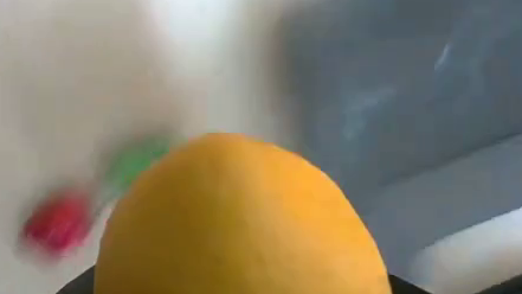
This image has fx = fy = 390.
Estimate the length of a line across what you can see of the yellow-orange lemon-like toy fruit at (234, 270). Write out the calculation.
Actual size ≈ 5.3 cm
Endpoints: (95, 270), (386, 270)
Size in pixels = 386 - 95 = 291 px
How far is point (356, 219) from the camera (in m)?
0.074
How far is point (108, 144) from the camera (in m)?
0.198
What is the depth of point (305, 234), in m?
0.064
